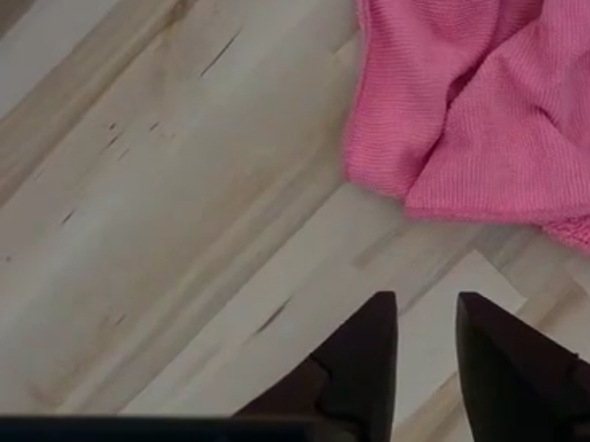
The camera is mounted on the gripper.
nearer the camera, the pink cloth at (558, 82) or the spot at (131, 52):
The pink cloth at (558, 82).
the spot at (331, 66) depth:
10.3 inches.
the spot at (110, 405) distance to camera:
11.5 inches.
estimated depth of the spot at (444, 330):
10.6 inches.
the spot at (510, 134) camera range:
8.9 inches.
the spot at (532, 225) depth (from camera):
10.2 inches.
